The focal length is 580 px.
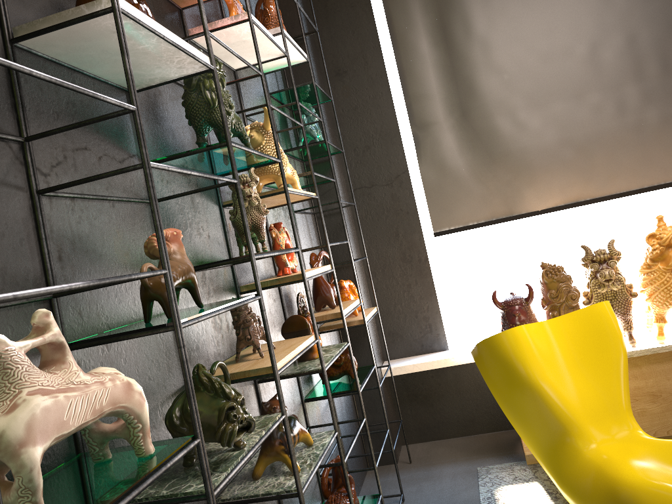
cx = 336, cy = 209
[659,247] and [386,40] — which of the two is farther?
[386,40]

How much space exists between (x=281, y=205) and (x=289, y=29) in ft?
5.19

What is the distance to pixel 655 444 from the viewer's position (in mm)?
2195

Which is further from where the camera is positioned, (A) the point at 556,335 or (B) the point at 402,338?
(B) the point at 402,338

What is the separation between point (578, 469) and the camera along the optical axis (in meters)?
2.23

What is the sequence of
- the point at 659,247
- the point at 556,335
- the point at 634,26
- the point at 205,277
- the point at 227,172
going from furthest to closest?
the point at 634,26, the point at 659,247, the point at 556,335, the point at 227,172, the point at 205,277

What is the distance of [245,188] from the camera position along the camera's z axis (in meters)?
1.85

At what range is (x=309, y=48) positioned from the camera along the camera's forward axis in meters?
3.76

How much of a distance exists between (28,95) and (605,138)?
10.9ft

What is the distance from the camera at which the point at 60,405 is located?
88 cm

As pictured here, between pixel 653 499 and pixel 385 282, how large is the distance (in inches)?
88.4

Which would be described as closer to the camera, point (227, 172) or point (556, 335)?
point (227, 172)

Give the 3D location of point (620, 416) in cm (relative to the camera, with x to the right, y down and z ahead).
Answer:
(115, 83, 234)

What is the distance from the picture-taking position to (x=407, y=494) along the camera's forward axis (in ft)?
10.2

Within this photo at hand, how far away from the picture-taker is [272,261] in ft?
8.74

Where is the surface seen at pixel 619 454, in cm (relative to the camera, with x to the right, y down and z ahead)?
(106, 92, 218)

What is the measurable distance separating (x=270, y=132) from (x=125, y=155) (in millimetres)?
783

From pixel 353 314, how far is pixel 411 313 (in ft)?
2.31

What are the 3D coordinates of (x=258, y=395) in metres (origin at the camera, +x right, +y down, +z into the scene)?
(-0.29, 0.69, 2.15)

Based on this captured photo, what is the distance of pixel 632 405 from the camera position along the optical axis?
3.01 m

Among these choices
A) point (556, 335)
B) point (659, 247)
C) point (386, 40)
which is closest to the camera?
point (556, 335)

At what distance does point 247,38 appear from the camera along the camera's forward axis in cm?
239

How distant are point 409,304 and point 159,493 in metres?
2.80
